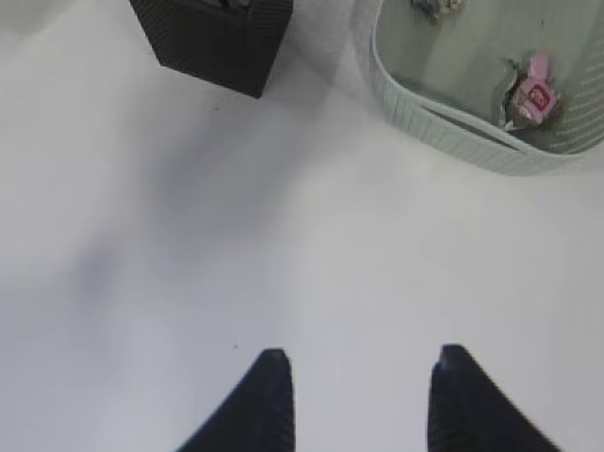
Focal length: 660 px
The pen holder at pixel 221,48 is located 31.3 cm from the end effector's fingertips.
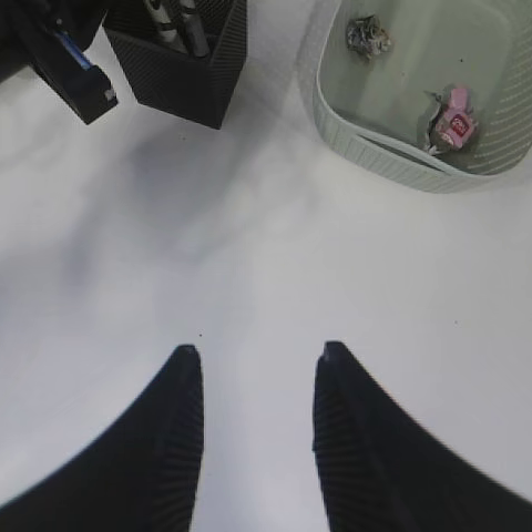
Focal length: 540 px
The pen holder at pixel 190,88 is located 29.8 cm from the end effector's fingertips.
